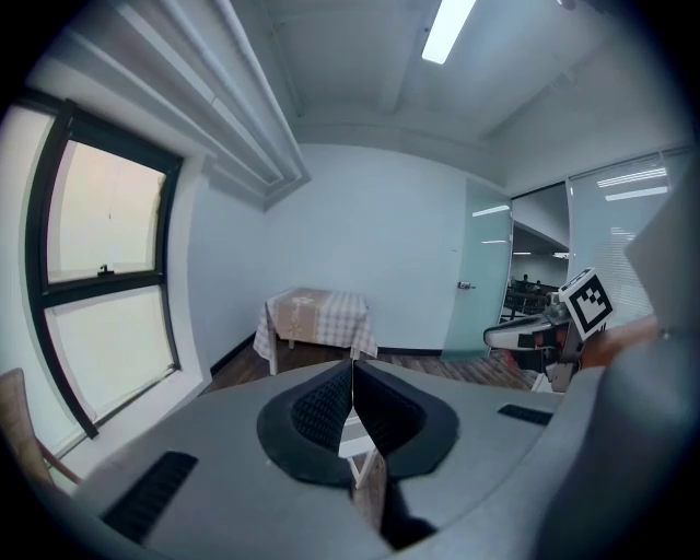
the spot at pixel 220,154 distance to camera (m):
0.9
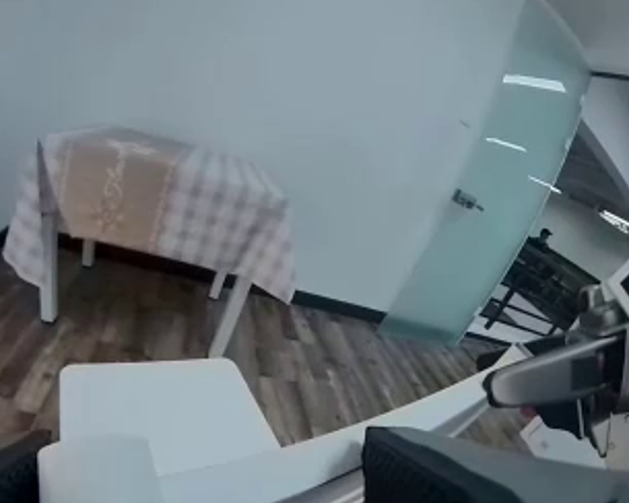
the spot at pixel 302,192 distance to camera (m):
1.7
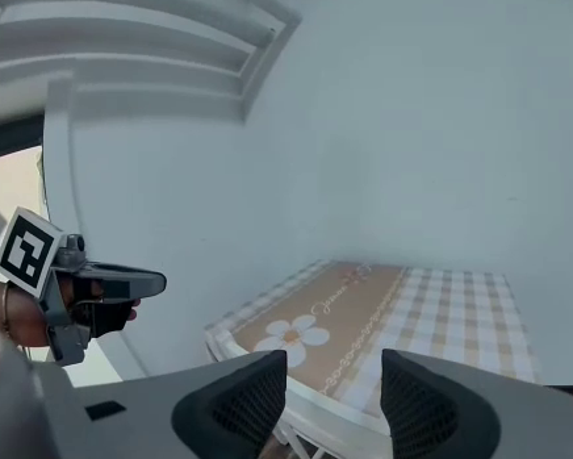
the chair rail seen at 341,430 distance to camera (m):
0.2
